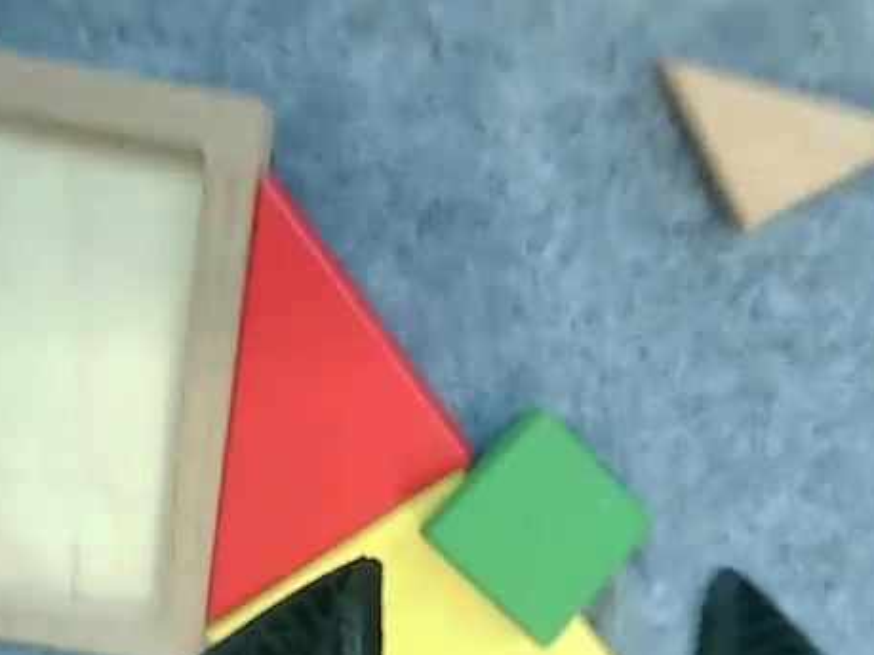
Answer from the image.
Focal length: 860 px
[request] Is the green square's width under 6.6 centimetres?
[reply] Yes.
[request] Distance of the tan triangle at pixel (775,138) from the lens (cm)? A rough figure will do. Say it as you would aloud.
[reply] Fifteen centimetres.
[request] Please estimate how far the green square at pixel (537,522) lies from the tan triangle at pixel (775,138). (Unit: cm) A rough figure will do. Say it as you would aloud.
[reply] Eight centimetres.
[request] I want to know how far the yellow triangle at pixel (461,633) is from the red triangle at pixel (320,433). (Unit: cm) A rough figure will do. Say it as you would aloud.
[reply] Five centimetres.
